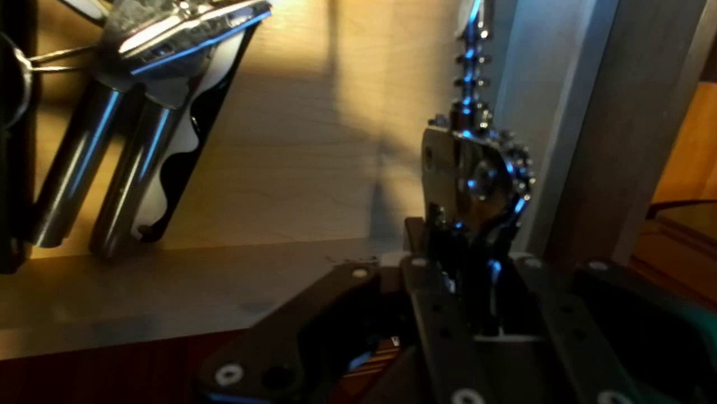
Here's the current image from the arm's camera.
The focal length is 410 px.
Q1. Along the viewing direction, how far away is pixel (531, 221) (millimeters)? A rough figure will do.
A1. 271 mm

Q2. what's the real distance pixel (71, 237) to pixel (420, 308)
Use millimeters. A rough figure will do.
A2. 232 mm

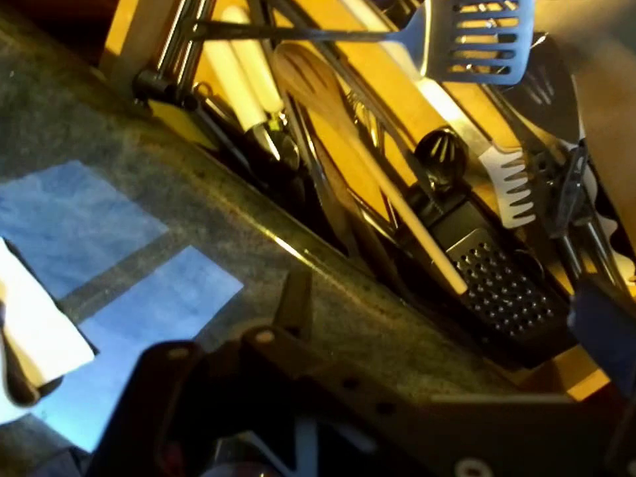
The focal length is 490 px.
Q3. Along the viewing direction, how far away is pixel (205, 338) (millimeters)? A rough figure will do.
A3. 482 mm

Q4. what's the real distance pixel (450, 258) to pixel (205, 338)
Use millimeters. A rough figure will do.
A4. 255 mm

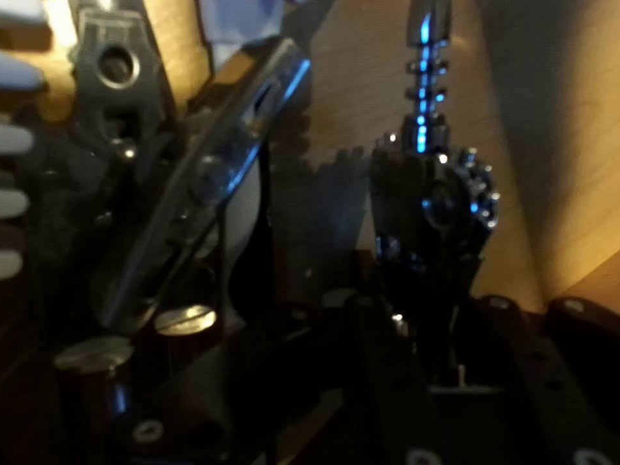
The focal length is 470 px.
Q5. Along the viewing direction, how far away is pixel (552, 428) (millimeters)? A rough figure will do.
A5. 76 mm

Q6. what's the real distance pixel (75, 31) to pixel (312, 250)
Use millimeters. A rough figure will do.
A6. 91 mm

